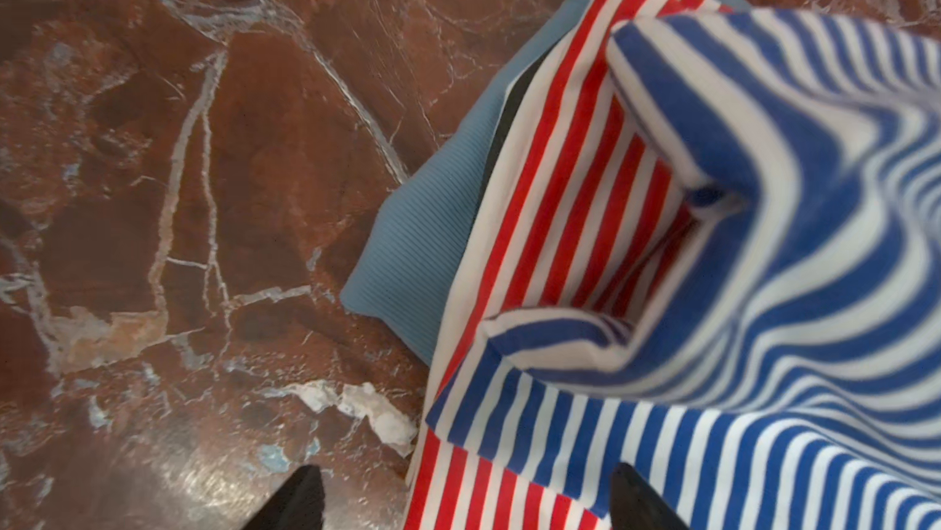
1. Advance the TCP 10 cm along its approach direction: would it remain short of the plain blue cloth at [401, 279]?
no
2. How should I move — left/right, up/down — so the gripper aims at the plain blue cloth at [401, 279]? Tell me briefly.
2 cm to the left and 2 cm up.
